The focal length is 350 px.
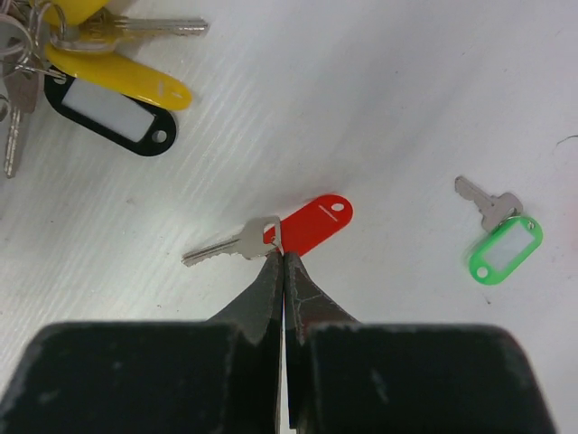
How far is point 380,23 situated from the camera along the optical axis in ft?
0.49

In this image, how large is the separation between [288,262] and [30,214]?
11.4cm

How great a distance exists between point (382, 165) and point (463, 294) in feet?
0.37

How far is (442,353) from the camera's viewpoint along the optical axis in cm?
3.2

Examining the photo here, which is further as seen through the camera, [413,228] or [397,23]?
[413,228]

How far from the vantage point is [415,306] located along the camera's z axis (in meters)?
0.22

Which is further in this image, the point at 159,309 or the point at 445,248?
the point at 445,248

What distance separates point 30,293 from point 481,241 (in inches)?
9.60

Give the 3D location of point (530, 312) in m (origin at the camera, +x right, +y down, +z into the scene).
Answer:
(0.173, 0.067, 0.250)

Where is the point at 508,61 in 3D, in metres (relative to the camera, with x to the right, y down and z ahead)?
(0.106, -0.075, 0.168)

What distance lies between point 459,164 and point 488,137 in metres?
0.02

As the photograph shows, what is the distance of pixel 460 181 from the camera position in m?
0.19

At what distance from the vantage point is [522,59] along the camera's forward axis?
0.17m

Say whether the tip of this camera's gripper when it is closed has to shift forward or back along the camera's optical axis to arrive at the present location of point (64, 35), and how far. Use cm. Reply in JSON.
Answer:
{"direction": "back", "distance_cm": 3.1}

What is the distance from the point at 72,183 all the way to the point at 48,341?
0.451 ft

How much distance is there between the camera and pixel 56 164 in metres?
0.14

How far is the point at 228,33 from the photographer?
13.8 centimetres

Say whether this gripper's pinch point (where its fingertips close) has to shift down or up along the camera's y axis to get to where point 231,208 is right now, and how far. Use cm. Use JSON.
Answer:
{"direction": "up", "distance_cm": 2.1}

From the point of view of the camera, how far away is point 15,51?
0.387ft

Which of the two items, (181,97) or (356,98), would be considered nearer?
(181,97)

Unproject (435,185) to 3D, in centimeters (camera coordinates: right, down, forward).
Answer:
(7.9, -1.7, 18.8)

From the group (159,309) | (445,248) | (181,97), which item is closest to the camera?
(181,97)

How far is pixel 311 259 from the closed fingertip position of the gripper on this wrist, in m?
0.04

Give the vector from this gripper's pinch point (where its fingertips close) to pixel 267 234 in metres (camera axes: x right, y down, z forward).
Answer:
(-0.009, -0.009, 0.026)

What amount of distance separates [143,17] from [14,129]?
66 mm

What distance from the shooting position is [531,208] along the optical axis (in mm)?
210

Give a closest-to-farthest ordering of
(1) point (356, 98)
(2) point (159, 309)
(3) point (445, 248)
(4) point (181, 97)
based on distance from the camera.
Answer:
1. (4) point (181, 97)
2. (1) point (356, 98)
3. (2) point (159, 309)
4. (3) point (445, 248)
